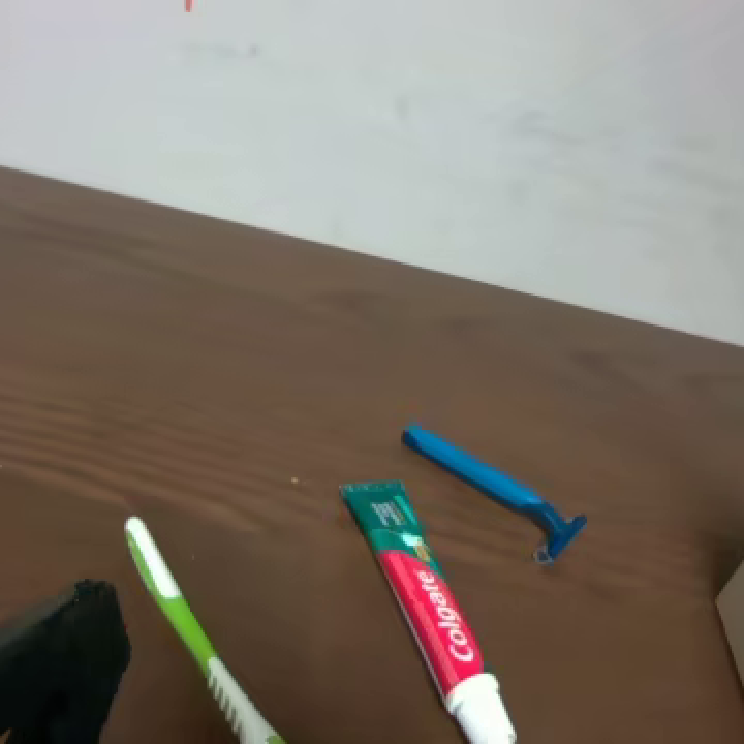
Input: remaining TCP advance to the tube at [377, 499]?
Output: 20.2 centimetres
Input: Tell me which way, left or right, the TCP should go for the tube at [377, 499].
Output: Left
